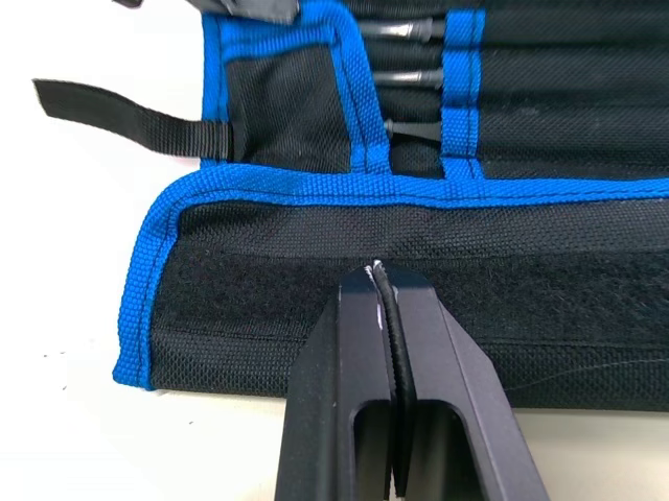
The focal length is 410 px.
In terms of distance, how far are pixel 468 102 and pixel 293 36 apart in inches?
2.28

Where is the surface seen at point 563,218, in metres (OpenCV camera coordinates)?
(0.058, -0.008, 0.104)

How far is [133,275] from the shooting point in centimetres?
10.1

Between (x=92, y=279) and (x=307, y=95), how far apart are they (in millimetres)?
84

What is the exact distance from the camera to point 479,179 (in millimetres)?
113

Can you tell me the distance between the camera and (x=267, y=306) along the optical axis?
0.101 m

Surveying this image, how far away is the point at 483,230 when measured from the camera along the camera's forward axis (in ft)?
0.344

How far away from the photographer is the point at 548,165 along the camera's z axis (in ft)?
0.382

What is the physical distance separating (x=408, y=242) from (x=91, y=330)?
3.54 inches

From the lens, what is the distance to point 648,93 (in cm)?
11.8

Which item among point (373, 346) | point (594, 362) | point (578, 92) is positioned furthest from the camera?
point (578, 92)

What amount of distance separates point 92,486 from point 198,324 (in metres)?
0.044

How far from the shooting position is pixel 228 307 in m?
0.101

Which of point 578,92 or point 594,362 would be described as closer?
point 594,362

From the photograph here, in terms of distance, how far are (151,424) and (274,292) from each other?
0.045m

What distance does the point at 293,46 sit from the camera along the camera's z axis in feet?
0.417

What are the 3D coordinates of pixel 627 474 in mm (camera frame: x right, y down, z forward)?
(66, 51, 92)

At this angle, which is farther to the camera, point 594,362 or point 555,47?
point 555,47

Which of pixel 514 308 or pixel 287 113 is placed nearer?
pixel 514 308

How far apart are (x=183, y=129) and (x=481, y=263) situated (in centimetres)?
9.6

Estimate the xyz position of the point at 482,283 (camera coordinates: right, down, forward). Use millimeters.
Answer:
(36, 8, 99)

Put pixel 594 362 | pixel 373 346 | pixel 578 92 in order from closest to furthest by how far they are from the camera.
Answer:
pixel 373 346, pixel 594 362, pixel 578 92

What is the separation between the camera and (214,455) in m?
0.099
